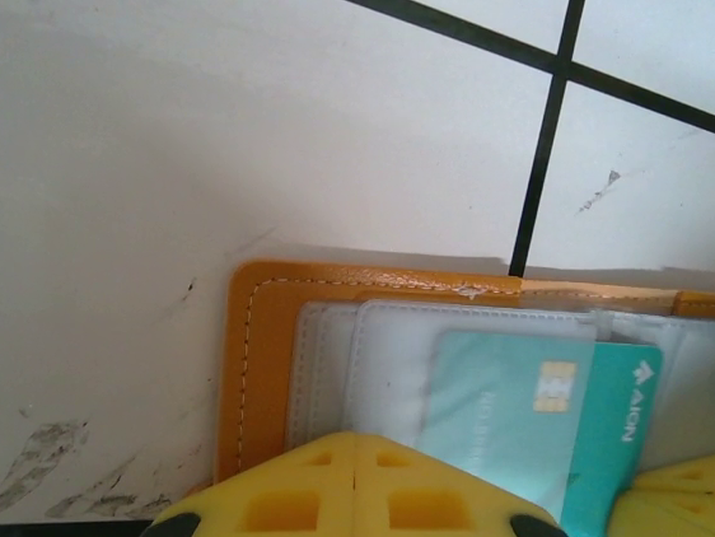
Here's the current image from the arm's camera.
(1) If you measured from the camera, how much farther would the teal card seen at <515, 412> be than point <101, 50> (metres)?
Solution: 0.028 m
(2) how far away is the teal card seen at <515, 412> from point <360, 514>
In metres, please.
Solution: 0.051 m
(3) For this image, is the camera closer to point <501, 83> or not, when compared with point <360, 514>?
Solution: No
(4) distance from camera to point <575, 51> (metres)?
Solution: 0.104 m
(5) Estimate depth: point <210, 173>. In metres, please.
Solution: 0.083 m
(6) Work out how far point <139, 453> is from the camera's viewpoint. In metres, please.
Solution: 0.086 m
(7) From point <501, 83>, how far is point <575, 51> (metres)?
Solution: 0.019 m
(8) Tell me the distance from the viewpoint to point <423, 513>. In metres, please.
Solution: 0.072 m
